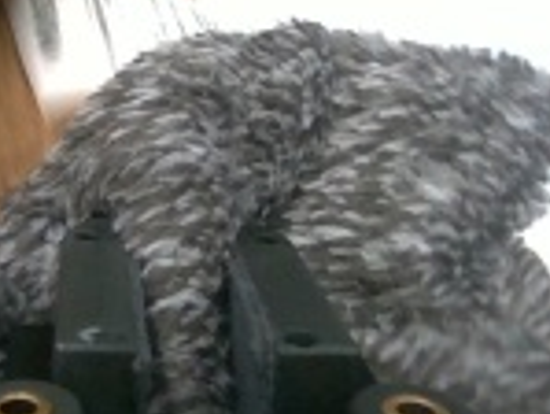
pixel [537, 279] depth (from camera)	5 inches
pixel [529, 20] depth (from camera)	13 inches
pixel [485, 360] depth (from camera)	4 inches
pixel [64, 349] depth (from camera)	3 inches
pixel [9, 223] depth (from camera)	4 inches
pixel [86, 279] depth (from camera)	3 inches
